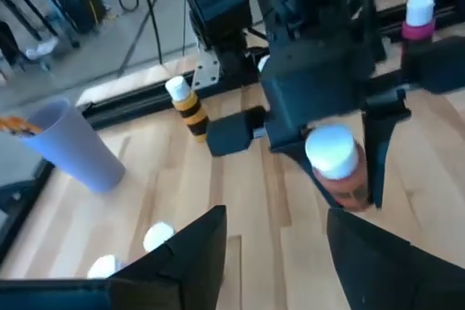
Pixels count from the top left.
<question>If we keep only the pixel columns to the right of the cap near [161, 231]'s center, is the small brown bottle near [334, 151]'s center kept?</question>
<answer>yes</answer>
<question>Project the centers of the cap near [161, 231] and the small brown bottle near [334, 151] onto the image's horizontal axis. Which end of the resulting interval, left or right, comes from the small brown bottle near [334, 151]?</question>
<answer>right</answer>
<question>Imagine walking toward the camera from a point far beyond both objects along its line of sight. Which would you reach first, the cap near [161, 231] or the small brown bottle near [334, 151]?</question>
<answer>the cap</answer>
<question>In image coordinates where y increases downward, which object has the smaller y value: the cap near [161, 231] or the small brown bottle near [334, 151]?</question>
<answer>the small brown bottle</answer>
